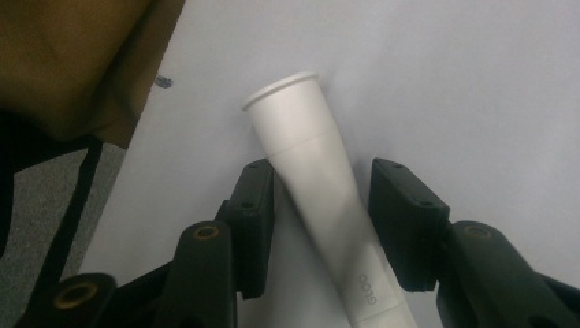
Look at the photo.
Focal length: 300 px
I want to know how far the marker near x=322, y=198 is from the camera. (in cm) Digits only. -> 9
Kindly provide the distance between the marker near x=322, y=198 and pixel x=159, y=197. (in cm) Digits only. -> 6
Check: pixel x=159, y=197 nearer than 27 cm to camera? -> yes
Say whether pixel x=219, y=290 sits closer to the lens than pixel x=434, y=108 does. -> yes
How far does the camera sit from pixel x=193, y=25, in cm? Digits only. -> 11
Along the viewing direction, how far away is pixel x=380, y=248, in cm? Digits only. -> 8
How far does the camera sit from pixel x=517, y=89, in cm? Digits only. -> 10
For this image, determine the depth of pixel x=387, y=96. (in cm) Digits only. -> 11
